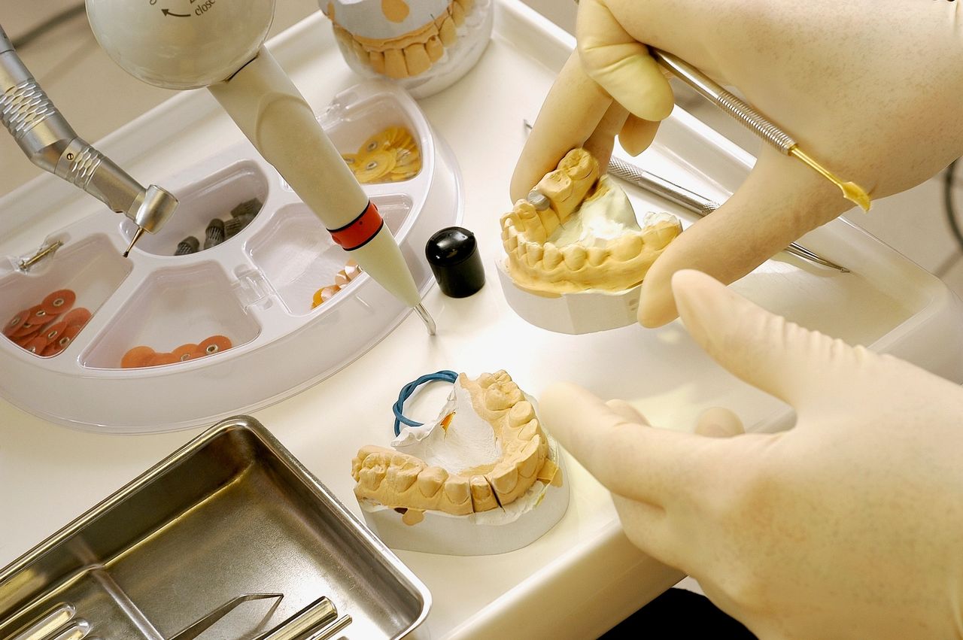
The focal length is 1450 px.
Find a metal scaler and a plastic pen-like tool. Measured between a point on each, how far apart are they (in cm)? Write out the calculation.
Metal scaler: at (754, 122), depth ≈ 41.7 cm
Plastic pen-like tool: at (316, 171), depth ≈ 46.5 cm
Offset across the image ≈ 13.2 cm
Depth offset = 46.5 − 41.7 = 4.8 cm
Straight-line distance = √(offset across the image² + depth offset²) = √(13.2² + 4.8²) = 14.0 cm
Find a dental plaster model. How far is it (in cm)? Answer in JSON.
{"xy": [461, 455], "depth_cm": 46.9}
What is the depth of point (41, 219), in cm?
61.8
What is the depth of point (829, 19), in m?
0.402
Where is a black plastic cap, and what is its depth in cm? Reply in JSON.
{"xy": [456, 262], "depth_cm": 51.5}
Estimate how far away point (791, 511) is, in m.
0.373
